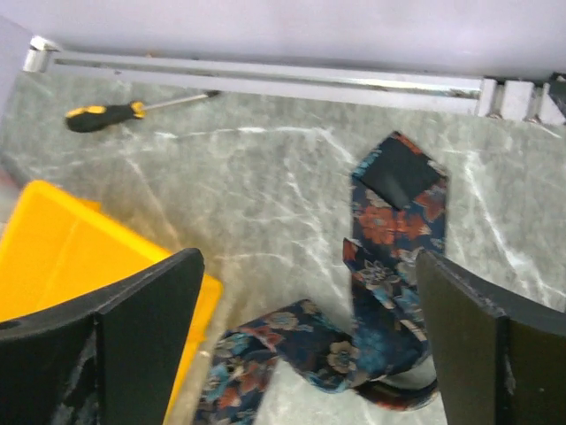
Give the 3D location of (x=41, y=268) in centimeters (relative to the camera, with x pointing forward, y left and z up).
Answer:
(45.6, 26.9, -6.3)

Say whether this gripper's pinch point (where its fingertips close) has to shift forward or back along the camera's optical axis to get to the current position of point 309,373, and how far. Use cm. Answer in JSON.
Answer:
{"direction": "forward", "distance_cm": 12.1}

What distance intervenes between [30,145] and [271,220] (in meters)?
0.377

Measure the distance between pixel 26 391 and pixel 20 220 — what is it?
0.423m

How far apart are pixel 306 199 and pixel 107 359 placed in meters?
0.272

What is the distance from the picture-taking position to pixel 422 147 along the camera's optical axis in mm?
314

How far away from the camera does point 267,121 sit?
0.386 metres

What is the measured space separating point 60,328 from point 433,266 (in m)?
0.103

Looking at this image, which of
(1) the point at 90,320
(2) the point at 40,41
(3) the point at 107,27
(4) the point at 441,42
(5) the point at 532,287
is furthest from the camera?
(2) the point at 40,41

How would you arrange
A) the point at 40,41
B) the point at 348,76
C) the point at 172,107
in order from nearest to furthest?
1. the point at 348,76
2. the point at 172,107
3. the point at 40,41

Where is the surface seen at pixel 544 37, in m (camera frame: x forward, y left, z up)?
(0.268, -0.197, 0.132)

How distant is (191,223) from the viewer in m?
0.404

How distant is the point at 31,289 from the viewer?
457mm

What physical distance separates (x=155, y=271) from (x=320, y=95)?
0.286m

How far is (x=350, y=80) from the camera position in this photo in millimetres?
355

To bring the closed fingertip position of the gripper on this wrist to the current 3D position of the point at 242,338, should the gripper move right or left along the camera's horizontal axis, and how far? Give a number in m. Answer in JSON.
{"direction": "left", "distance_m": 0.042}

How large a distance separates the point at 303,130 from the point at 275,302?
6.37 inches

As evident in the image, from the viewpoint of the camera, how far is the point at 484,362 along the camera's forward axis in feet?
0.276

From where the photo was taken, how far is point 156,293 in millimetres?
116

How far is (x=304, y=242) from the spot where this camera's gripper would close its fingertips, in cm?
19.7

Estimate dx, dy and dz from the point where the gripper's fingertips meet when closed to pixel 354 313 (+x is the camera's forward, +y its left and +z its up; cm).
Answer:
(14.0, -4.4, -5.9)

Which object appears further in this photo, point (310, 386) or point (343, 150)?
point (343, 150)

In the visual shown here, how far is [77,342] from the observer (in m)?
0.081

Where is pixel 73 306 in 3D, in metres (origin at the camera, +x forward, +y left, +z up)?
(0.095, 0.049, -0.022)

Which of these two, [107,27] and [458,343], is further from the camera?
[107,27]

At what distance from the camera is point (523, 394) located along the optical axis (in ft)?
0.219

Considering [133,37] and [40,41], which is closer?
[133,37]
